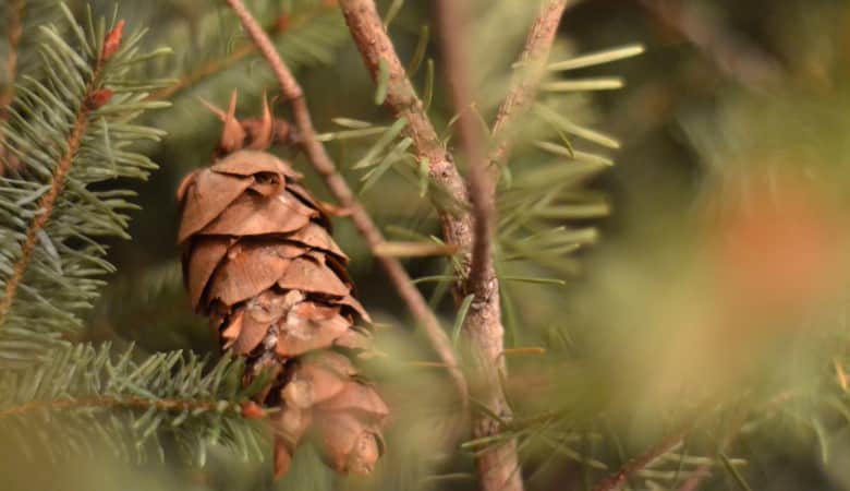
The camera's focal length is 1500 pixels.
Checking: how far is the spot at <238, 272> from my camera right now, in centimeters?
26.4 cm

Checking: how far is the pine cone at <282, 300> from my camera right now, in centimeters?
26.3 cm

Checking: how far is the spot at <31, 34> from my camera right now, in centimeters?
28.8 cm

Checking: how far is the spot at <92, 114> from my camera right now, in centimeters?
25.6 cm

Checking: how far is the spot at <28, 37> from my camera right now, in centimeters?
28.8 cm

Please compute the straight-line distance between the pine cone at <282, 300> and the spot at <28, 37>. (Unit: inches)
3.0 in

